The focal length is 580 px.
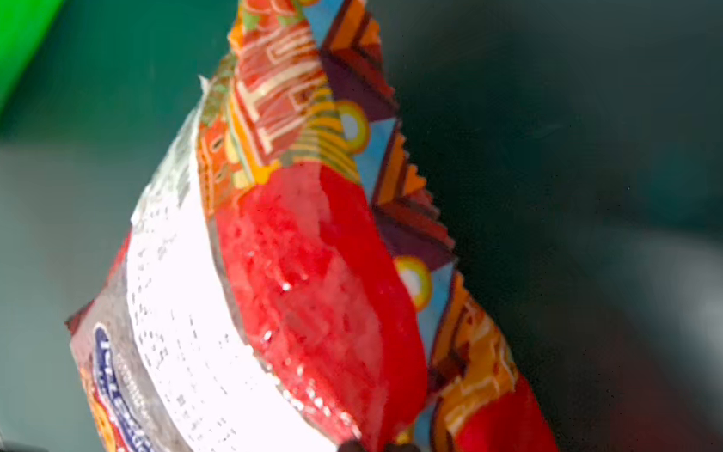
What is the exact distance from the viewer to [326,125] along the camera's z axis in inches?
3.55

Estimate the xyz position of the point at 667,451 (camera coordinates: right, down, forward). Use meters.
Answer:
(0.062, 0.042, 0.124)

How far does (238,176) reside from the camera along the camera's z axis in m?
0.094

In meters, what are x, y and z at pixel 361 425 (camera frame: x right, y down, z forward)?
(0.000, 0.025, 0.082)

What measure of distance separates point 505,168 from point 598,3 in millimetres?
38

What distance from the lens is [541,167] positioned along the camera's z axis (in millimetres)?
124

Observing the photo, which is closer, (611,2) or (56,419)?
(611,2)

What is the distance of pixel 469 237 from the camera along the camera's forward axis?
142 millimetres

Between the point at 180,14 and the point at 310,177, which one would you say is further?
the point at 180,14

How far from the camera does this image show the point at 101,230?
29.7 centimetres

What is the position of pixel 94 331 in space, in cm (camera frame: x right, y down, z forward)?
(-6.6, 2.3, 14.4)

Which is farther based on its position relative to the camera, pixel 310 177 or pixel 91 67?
pixel 91 67

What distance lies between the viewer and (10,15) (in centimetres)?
23.2

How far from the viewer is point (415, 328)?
8.7 cm

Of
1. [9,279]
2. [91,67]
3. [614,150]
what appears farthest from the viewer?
[9,279]

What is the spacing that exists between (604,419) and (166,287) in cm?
9.6

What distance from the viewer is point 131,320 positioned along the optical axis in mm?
126

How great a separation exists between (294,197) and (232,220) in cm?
1.3

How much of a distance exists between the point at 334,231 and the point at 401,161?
17mm

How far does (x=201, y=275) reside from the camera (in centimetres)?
10.1

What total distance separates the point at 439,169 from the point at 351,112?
53 millimetres

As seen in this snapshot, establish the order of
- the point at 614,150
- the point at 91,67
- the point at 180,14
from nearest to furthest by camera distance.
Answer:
the point at 614,150, the point at 180,14, the point at 91,67
